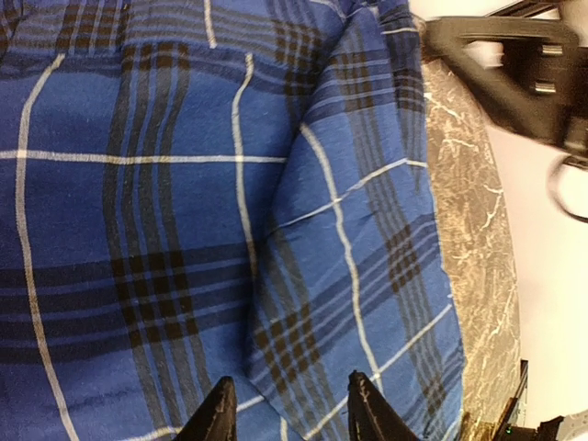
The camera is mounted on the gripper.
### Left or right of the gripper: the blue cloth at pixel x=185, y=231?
Left

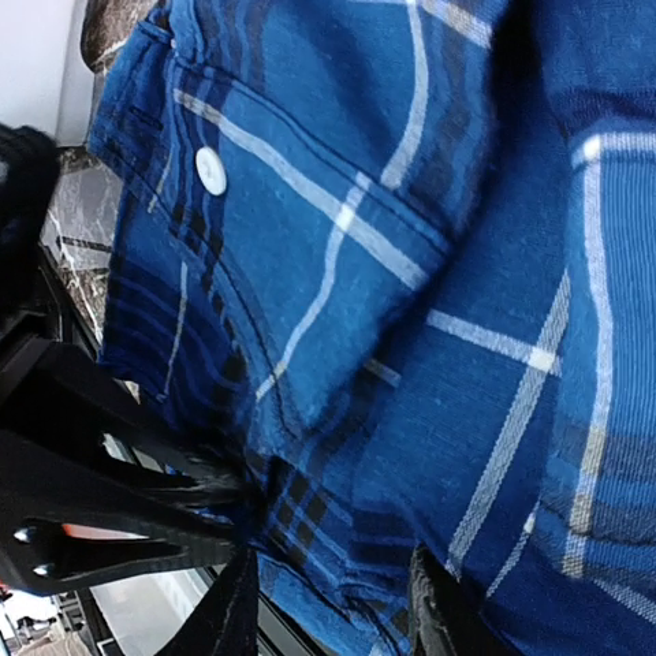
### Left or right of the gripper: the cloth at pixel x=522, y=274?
Right

